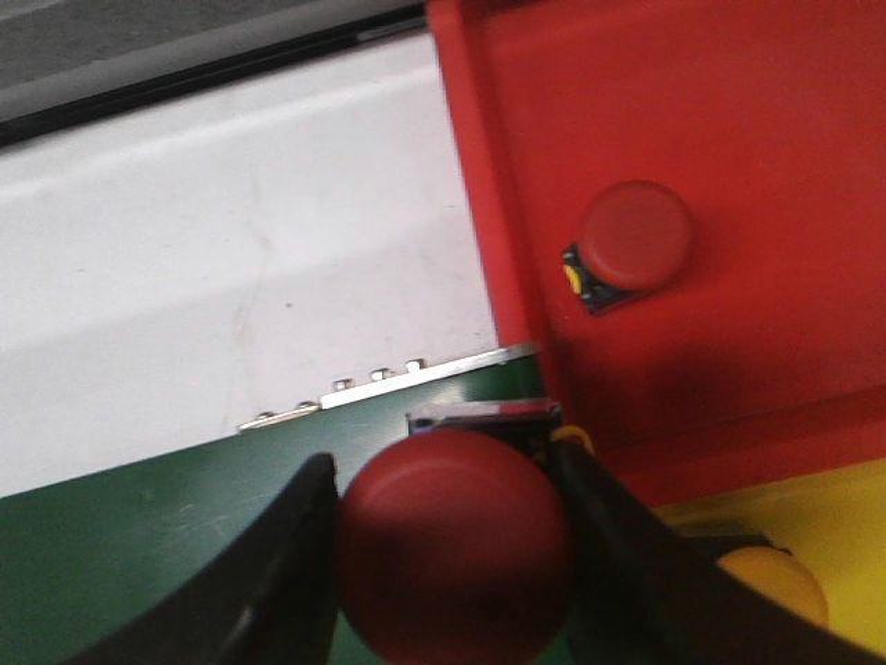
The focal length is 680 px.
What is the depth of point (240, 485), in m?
0.234
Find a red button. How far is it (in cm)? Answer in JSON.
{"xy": [634, 238], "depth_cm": 21.9}
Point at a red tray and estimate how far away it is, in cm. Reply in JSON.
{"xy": [737, 377], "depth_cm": 28.1}
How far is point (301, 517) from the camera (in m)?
0.090
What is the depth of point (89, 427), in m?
0.317
